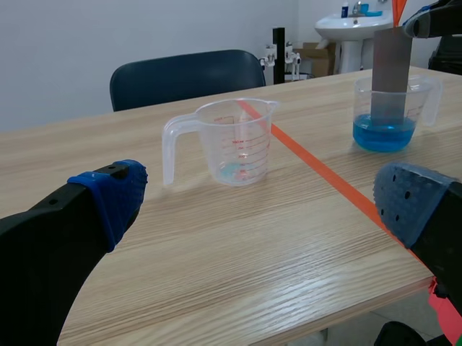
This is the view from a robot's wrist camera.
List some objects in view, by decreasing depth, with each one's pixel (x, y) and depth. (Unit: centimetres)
cardboard box: [323, 60], 252.1 cm
white sink: [351, 32], 223.7 cm
dark blue chair: [162, 80], 78.6 cm
clear plastic measuring cup: [384, 122], 37.0 cm
gray rectangular plate: [392, 47], 34.4 cm
clear plastic measuring cup: [234, 134], 29.3 cm

